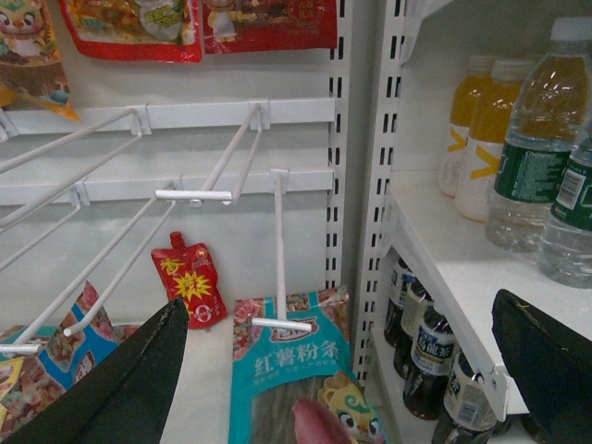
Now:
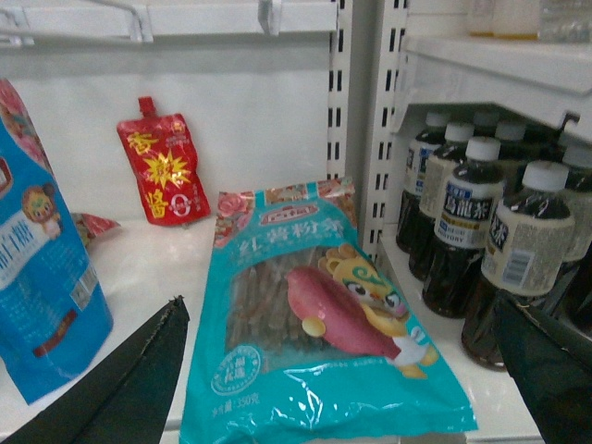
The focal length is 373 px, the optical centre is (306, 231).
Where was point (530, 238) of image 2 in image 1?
[475, 395]
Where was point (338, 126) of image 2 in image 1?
[334, 246]
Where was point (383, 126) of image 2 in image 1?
[372, 246]
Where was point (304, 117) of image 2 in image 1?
[306, 242]
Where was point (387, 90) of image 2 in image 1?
[375, 221]
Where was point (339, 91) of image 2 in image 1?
[335, 221]
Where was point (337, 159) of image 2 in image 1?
[334, 269]
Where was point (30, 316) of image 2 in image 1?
out of view
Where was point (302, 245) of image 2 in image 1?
[305, 373]
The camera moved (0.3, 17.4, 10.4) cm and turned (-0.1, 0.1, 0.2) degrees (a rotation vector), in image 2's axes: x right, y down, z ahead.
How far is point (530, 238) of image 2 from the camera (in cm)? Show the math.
In image 1: (475, 395)
Lens distortion: small
With the camera's turn undone = (475, 395) rotated by (0.1, -0.1, -0.2) degrees = (475, 394)
Parallax in y = 394 - 238 = 156 px
Pixels from centre = 394 - 231 = 163 px
Depth = (focal length · move down - pixels from centre · move ahead) / parallax = (373 · 17.4 - 163 · 10.4) / 156 = (6490.2 - 1695.2) / 156 = 4795 / 156 = 30.7 cm
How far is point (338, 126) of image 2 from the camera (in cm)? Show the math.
In image 1: (334, 246)
Lens distortion: small
With the camera's turn undone = (334, 246) rotated by (0.1, -0.1, -0.2) degrees = (333, 245)
Parallax in y = 245 - 126 = 119 px
Pixels from centre = 245 - 231 = 14 px
Depth = (focal length · move down - pixels from centre · move ahead) / parallax = (373 · 17.4 - 14 · 10.4) / 119 = (6490.2 - 145.6) / 119 = 6344.6 / 119 = 53.3 cm
